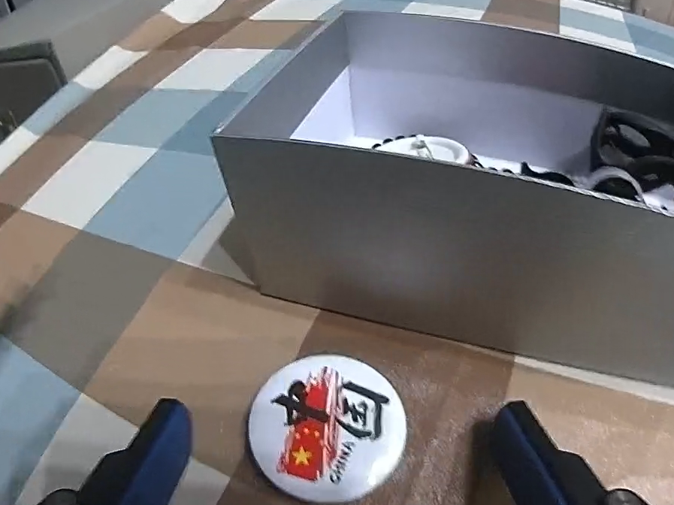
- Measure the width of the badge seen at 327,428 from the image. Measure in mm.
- My estimate is 43 millimetres.
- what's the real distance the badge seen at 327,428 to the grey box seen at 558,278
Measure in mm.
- Approximately 70 millimetres.
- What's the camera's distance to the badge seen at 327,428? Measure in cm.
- Its depth is about 11.8 centimetres.
